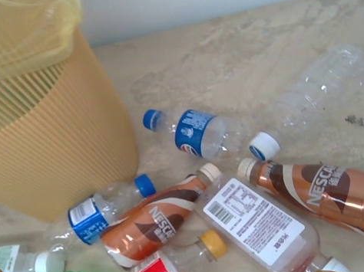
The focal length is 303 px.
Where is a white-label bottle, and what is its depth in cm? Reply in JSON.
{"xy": [257, 227], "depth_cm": 30.9}
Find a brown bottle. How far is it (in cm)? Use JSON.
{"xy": [149, 227], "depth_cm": 33.9}
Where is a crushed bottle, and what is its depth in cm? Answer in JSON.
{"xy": [319, 82], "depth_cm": 34.1}
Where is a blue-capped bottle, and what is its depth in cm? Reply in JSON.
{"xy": [99, 212], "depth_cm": 37.5}
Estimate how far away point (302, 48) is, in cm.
44.7
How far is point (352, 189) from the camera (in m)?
0.271
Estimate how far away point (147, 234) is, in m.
0.339
